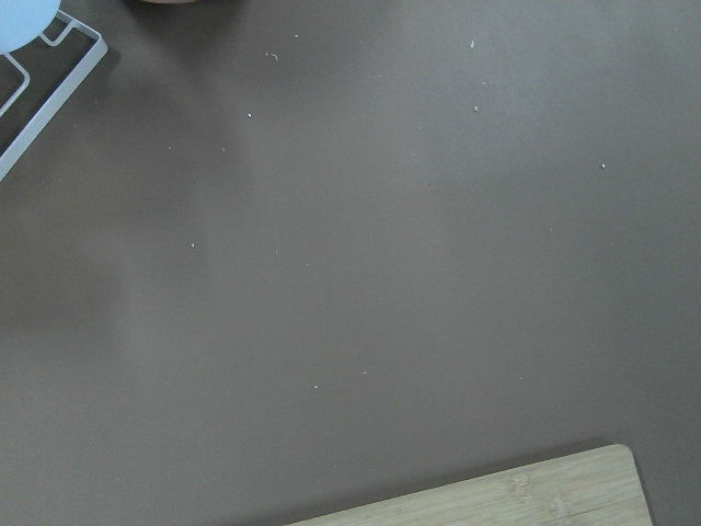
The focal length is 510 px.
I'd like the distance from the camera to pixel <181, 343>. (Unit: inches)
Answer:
roughly 13.7 in
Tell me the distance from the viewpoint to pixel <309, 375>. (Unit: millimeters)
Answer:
roughly 351 mm
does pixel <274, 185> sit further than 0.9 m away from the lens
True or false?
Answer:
false
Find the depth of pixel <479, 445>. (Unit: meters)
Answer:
roughly 0.351 m
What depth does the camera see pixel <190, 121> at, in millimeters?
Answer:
roughly 380 mm
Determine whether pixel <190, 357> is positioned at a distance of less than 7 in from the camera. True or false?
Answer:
false
